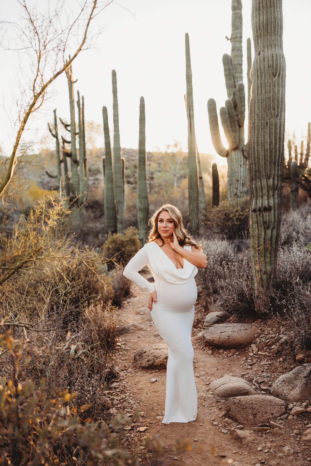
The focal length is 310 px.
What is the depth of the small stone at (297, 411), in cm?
260.5
